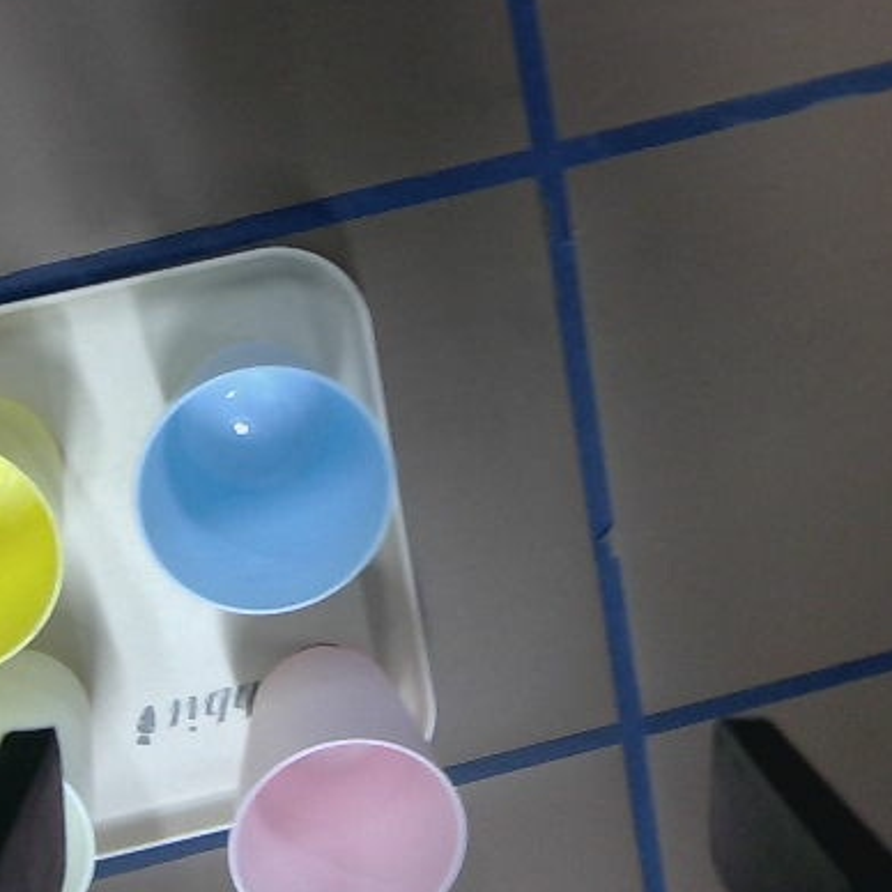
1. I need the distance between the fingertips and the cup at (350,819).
Around 22.0cm
